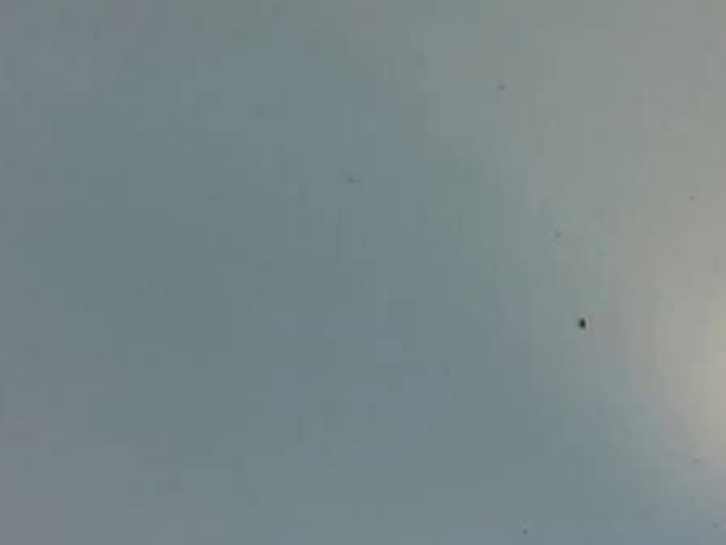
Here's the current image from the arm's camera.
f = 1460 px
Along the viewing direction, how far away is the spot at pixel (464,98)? 0.298 m.
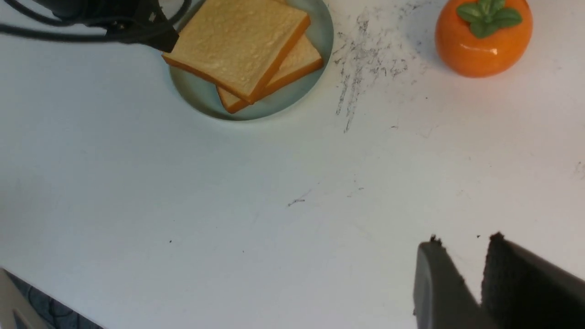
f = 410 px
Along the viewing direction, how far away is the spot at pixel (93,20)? 0.336 m.
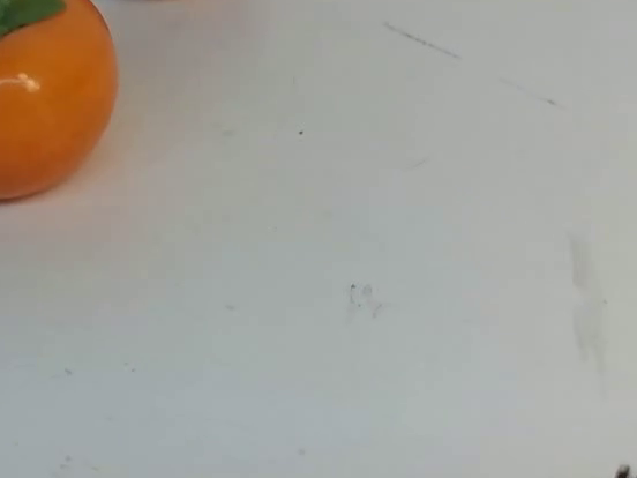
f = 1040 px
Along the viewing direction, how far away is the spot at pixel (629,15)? 0.448 m.
